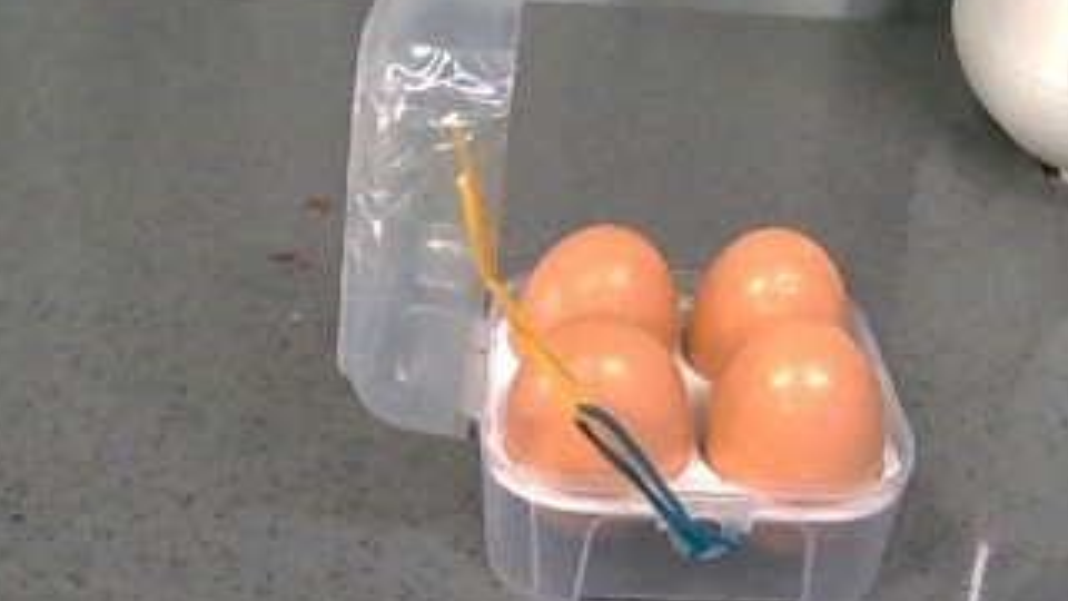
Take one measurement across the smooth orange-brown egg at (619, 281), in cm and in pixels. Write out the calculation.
Physical span ≈ 3.5 cm
Opposite edges: (536, 271), (674, 289)
Span in the image = sqrt((674 - 536)^2 + (289 - 271)^2) = 139 px
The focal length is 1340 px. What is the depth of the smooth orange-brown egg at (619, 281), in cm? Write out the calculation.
Distance = focal length * physical span / span in the image = 1340 * 3.5 / 139 = 33.7 cm
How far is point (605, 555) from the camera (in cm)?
29.5
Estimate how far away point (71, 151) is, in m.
0.526
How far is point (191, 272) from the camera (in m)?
0.439
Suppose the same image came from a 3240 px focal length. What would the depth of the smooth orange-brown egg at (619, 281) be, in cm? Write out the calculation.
Distance = focal length * physical span / span in the image = 3240 * 3.5 / 139 = 81.6 cm
